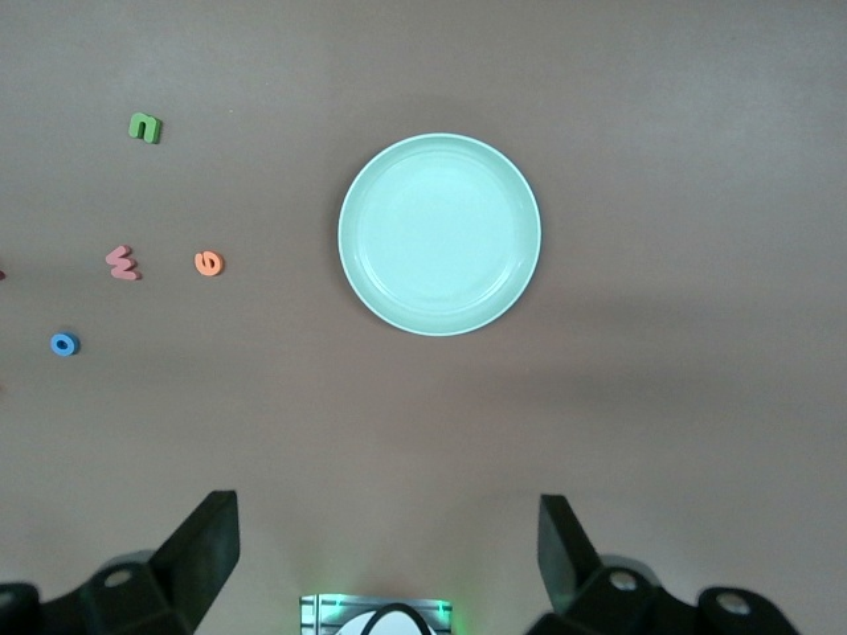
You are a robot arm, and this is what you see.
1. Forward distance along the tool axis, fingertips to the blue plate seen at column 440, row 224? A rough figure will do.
37 cm in the pointing direction.
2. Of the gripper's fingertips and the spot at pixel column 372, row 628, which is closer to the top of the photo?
The gripper's fingertips are closer to the top edge than the spot at pixel column 372, row 628.
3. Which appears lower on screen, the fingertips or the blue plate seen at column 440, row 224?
In the shot, the fingertips appear lower than the blue plate seen at column 440, row 224.
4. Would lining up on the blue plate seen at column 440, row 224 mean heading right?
yes
